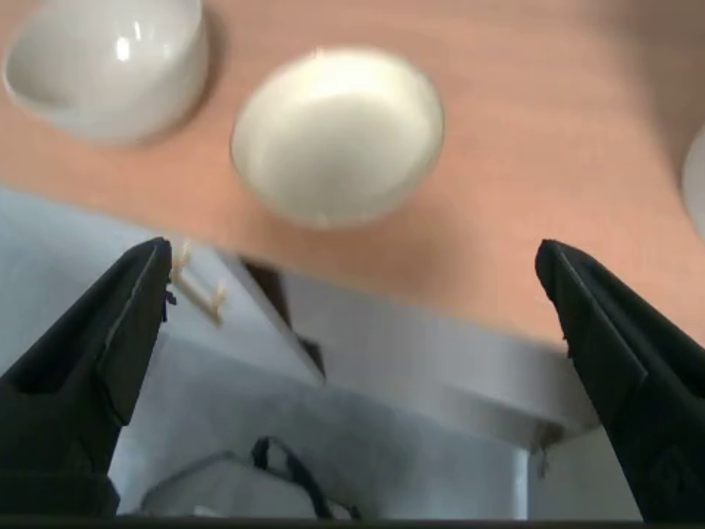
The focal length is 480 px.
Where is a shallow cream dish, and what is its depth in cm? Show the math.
Location: (338, 132)
Edges: (267, 207), (411, 64)
Size in the image = √((411 − 267)² + (207 − 64)²) = 203 px
Real size ≈ 14.2 cm
Depth = focal length × real size ÷ size in the image = 480 × 14.2 ÷ 203 = 33.6 cm
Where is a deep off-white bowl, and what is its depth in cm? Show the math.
Location: (106, 62)
Edges: (5, 72), (206, 72)
Size in the image = 206 − 5 = 201 px
Real size ≈ 14.2 cm
Depth = focal length × real size ÷ size in the image = 480 × 14.2 ÷ 201 = 33.9 cm
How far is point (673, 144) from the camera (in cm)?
30.1
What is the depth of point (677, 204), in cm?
27.9
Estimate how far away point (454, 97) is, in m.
0.35
